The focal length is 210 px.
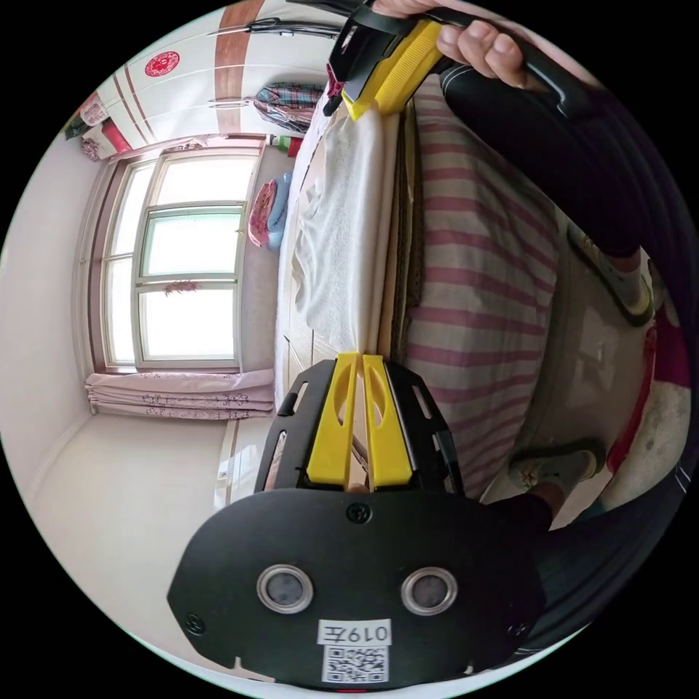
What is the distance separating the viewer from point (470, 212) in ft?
0.717

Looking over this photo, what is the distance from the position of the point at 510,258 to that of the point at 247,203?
3.538 meters

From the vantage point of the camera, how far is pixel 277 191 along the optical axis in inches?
71.89

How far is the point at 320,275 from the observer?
1.371ft

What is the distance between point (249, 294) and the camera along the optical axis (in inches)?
104.10

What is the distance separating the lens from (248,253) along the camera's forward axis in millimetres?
2497

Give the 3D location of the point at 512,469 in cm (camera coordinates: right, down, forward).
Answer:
(74.8, 53.9, 70.2)

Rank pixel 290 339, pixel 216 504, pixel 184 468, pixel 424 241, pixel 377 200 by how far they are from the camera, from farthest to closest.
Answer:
pixel 184 468
pixel 216 504
pixel 290 339
pixel 424 241
pixel 377 200

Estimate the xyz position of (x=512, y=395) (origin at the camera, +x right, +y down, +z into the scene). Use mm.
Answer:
(330, 85, 347)

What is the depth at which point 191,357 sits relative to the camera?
8.573 ft

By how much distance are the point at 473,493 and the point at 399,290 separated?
0.495m

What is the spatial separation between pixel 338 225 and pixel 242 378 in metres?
2.874

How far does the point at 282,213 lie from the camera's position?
1.916m

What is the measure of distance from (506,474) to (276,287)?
10.257 ft

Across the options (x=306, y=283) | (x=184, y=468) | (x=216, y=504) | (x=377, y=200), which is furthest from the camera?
(x=184, y=468)

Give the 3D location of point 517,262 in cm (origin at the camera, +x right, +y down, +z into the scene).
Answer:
(28.3, -16.0, 26.7)

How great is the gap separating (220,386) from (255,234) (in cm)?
205.1

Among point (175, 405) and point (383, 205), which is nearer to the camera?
point (383, 205)

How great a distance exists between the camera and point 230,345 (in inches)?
112.60

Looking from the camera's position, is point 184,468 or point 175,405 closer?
point 184,468

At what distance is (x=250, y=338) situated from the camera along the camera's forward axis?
2.782 m

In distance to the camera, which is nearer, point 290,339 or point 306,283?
point 306,283

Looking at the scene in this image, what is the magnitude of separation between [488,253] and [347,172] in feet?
0.815
